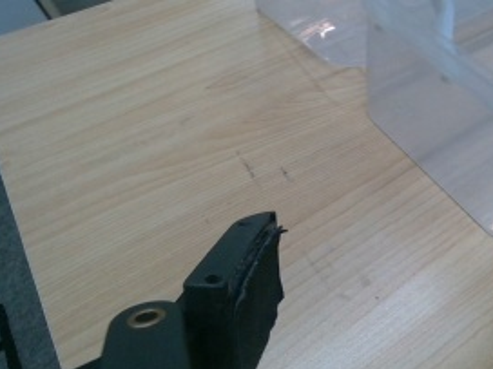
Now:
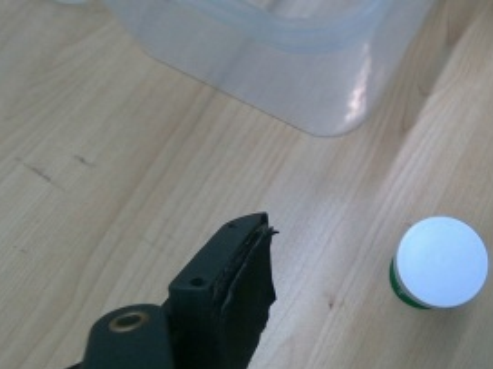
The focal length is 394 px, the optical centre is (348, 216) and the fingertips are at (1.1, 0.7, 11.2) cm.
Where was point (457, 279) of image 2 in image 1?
out of view
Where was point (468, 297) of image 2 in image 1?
out of view
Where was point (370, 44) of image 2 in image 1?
out of view
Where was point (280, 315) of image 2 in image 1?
out of view
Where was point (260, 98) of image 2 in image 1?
[451, 184]
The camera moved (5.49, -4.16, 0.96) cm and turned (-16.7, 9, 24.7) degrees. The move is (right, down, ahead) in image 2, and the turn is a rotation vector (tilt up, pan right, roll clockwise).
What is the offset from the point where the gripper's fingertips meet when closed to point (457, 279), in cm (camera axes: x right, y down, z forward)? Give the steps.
In image 1: out of view, so can't triangulate
Depth ≈ 16.9 cm
Right of the camera = (x - centre x) * depth / focal length = (457 - 348) * 16.9 / 394 = 4.7 cm
Down from the camera = (y - centre y) * depth / focal length = (279 - 216) * 16.9 / 394 = 2.7 cm
From the fingertips = (right, down, depth) - fingertips = (4.7, 2.7, 16.9) - (1.1, 0.7, 11.2) = (3.6, 2.0, 5.7) cm
Between the fingers? no
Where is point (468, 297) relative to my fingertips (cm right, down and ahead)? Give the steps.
In image 1: out of view, so can't triangulate
Depth ≈ 16.7 cm
Right of the camera = (x - centre x) * depth / focal length = (468 - 348) * 16.7 / 394 = 5.1 cm
Down from the camera = (y - centre y) * depth / focal length = (297 - 216) * 16.7 / 394 = 3.4 cm
From the fingertips = (right, down, depth) - fingertips = (5.1, 3.4, 16.7) - (1.1, 0.7, 11.2) = (4.0, 2.7, 5.5) cm
Between the fingers? no
